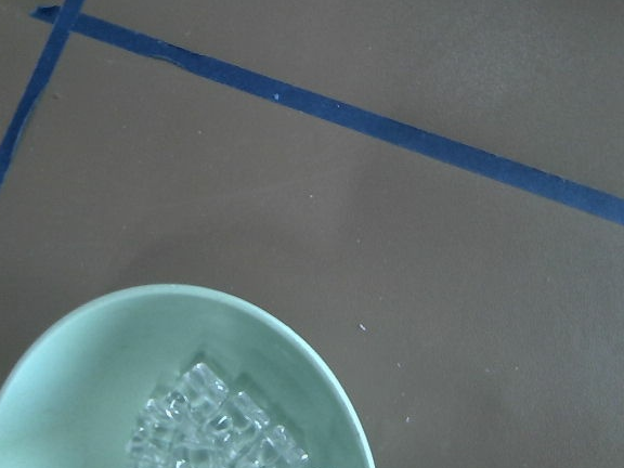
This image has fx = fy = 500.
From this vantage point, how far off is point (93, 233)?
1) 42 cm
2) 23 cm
2)
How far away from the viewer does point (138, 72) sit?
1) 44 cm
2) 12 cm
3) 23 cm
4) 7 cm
3)
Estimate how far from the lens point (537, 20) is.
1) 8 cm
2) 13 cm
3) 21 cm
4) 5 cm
3)
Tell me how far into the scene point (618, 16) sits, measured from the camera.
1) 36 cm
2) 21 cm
2)
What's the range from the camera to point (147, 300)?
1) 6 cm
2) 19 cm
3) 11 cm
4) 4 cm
2)
